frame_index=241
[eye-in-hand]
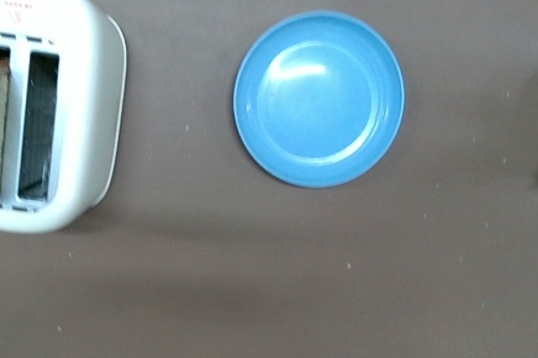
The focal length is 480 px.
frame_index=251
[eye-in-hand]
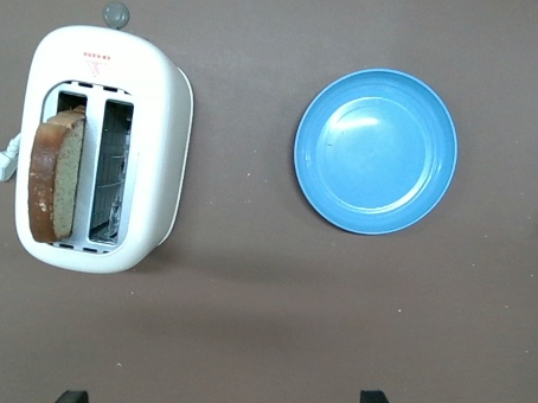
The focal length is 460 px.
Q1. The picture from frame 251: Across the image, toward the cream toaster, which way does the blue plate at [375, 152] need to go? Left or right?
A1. Left

